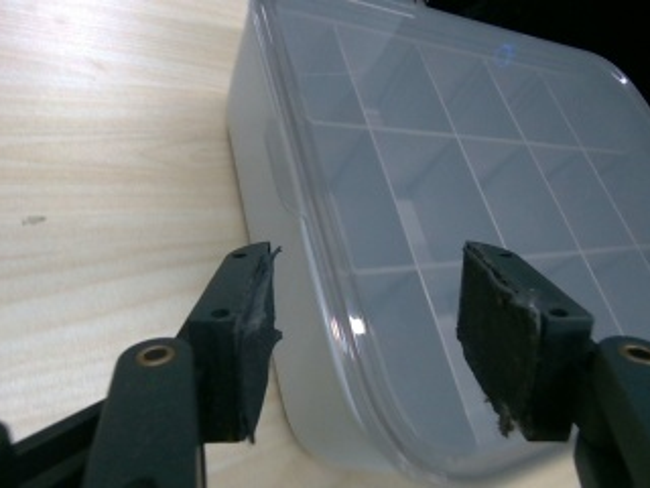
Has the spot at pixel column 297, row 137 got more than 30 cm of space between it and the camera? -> no
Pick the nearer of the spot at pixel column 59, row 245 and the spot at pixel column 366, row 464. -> The spot at pixel column 366, row 464, I think.
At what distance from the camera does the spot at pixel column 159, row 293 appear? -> 20.6 cm from the camera.
